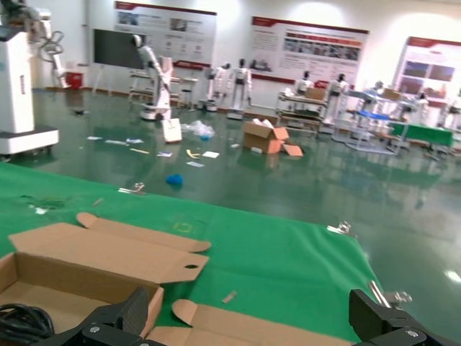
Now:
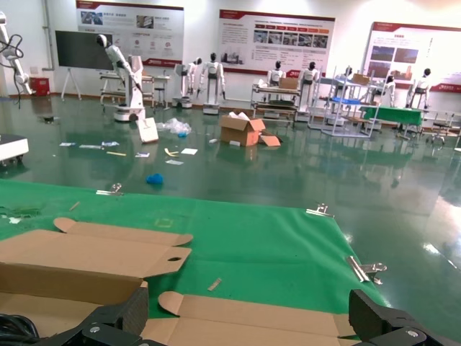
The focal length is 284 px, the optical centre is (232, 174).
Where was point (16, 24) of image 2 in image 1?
[58, 21]
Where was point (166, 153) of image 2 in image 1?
[187, 154]
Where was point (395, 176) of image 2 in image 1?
[420, 197]
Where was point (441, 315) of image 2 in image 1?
out of view
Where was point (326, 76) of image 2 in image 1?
[355, 89]
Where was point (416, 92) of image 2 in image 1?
[450, 111]
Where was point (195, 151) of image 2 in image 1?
[216, 154]
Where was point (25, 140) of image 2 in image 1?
[56, 132]
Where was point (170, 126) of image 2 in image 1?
[194, 128]
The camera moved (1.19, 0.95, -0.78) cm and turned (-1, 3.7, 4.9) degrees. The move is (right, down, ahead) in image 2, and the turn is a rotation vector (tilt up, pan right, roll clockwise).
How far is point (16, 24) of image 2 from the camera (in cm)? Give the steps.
Same point in image 1: (58, 21)
Lens distortion: small
Without the rotation = (58, 21) rotated by (1, -3.7, -4.9) degrees = (16, 25)
Disparity in y = 25 - 24 = 1 px, too small to triangulate
Depth: about 580.3 cm
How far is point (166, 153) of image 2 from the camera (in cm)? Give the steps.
Same point in image 1: (187, 154)
Lens distortion: small
Without the rotation = (187, 154) rotated by (1, -3.7, -4.9) degrees = (166, 153)
Disparity in x = 166 - 166 = 0 px, too small to triangulate
Depth: about 372.7 cm
